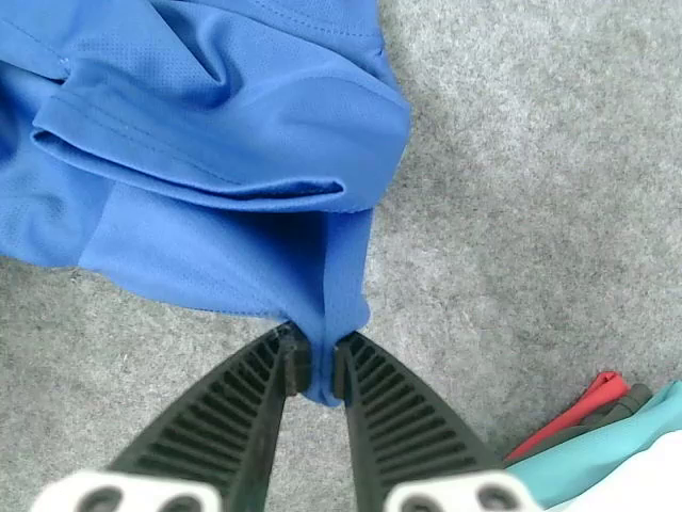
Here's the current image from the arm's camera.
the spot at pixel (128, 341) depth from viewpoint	10.0 inches
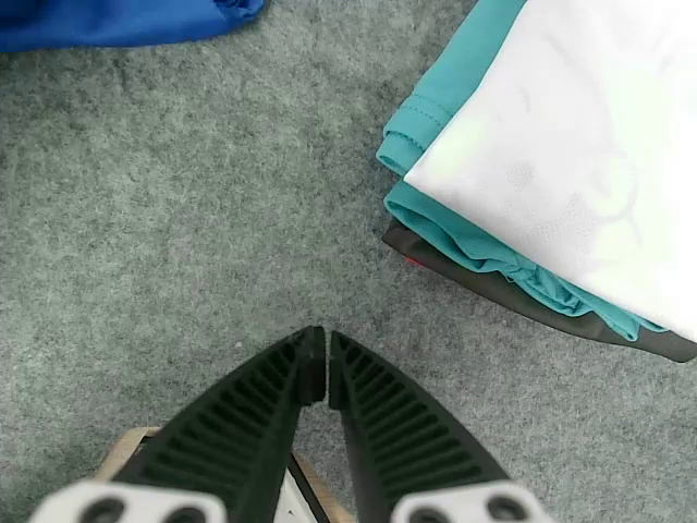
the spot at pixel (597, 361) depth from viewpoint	10.7 inches
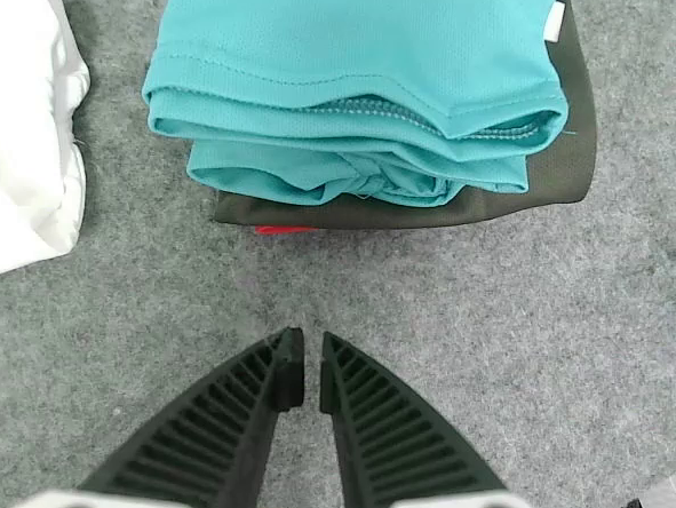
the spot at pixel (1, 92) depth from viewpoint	7.9 inches
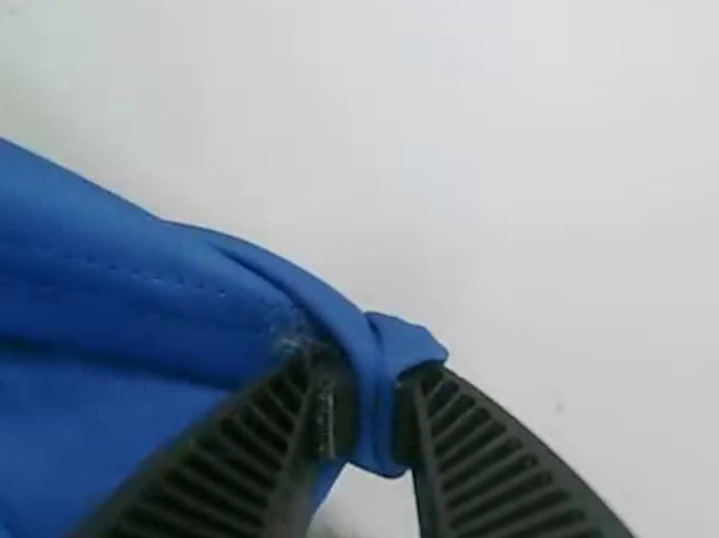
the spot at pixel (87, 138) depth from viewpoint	12.1 inches
